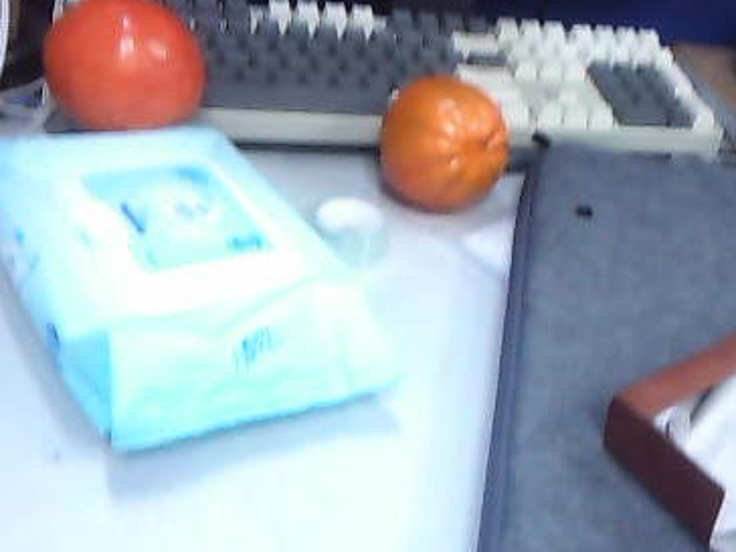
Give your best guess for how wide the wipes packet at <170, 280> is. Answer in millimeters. From the image, the width of the wipes packet at <170, 280> is estimated at 124 mm.
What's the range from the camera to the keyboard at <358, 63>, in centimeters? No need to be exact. Along the camera's viewing axis, the keyboard at <358, 63> is 60 cm out.
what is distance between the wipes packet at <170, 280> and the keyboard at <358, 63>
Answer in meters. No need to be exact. Straight-line distance, the wipes packet at <170, 280> to the keyboard at <358, 63>: 0.27 m.
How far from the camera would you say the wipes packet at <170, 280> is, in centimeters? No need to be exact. The camera sees the wipes packet at <170, 280> at a depth of 38 cm.
